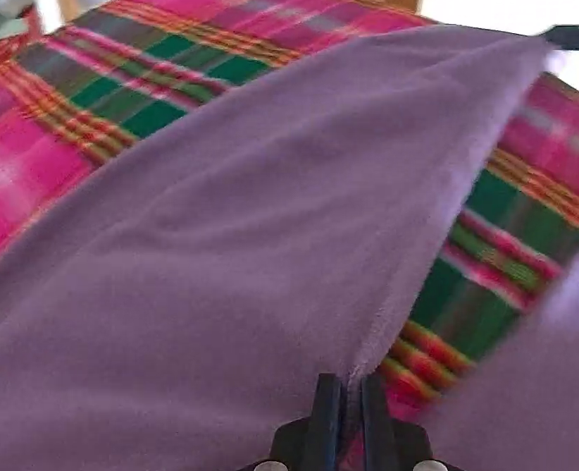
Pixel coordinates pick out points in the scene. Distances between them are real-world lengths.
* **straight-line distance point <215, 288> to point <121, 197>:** 9 centimetres
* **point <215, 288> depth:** 18 centimetres
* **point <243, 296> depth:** 18 centimetres
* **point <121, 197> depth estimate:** 22 centimetres
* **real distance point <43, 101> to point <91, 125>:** 8 centimetres
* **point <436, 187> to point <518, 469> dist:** 15 centimetres
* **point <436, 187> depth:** 22 centimetres
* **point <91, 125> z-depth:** 29 centimetres
